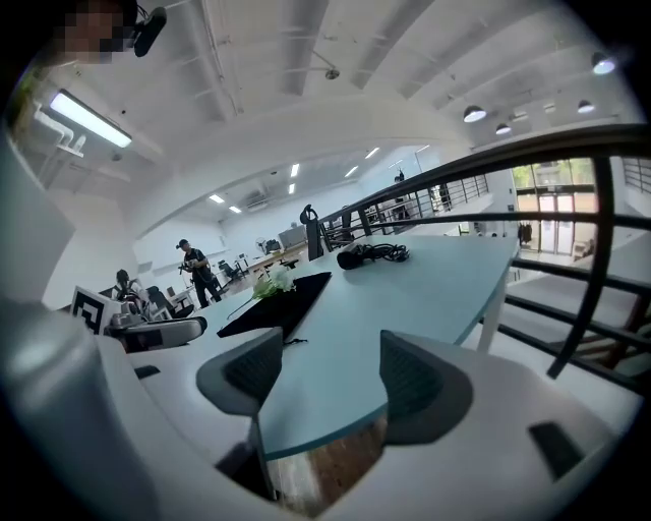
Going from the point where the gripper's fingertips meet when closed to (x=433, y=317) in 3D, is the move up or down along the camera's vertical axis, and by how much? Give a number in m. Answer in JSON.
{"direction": "down", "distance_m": 0.043}

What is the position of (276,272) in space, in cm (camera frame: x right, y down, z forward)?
(-17.5, 5.0, 50.5)

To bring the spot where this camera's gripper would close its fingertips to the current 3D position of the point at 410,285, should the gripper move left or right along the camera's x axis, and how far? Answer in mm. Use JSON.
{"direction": "right", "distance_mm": 191}

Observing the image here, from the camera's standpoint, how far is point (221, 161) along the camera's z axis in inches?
79.69

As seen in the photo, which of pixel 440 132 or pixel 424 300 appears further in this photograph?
pixel 440 132

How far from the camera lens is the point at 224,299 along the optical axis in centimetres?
75.0

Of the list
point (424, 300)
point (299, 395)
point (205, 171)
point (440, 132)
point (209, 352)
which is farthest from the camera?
point (440, 132)

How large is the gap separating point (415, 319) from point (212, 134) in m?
3.522

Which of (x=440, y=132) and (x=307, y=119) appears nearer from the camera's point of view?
(x=307, y=119)

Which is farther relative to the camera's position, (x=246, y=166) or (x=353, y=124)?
(x=353, y=124)

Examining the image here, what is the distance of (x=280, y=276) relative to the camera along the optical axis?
507mm

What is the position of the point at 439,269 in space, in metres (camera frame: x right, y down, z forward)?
(0.271, 0.028, 0.321)

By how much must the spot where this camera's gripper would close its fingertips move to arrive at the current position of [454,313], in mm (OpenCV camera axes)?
(204, 35, 84)

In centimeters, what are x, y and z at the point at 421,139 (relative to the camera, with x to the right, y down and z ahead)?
(245.1, -306.7, 304.5)

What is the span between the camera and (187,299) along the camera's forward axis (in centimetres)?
269.8

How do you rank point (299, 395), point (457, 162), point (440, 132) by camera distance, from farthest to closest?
point (440, 132) → point (457, 162) → point (299, 395)

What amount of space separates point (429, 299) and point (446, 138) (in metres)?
5.863

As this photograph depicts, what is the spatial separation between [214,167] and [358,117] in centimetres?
299.9

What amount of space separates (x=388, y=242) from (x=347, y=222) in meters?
2.567

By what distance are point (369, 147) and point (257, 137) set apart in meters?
2.240

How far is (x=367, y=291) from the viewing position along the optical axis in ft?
1.187

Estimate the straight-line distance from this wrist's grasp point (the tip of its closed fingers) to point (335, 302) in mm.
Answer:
267

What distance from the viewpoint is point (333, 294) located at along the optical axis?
1.350ft

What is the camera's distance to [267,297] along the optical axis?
0.524 meters

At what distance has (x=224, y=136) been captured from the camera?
76.65 inches

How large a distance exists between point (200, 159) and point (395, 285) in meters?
3.295

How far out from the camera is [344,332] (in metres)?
0.257
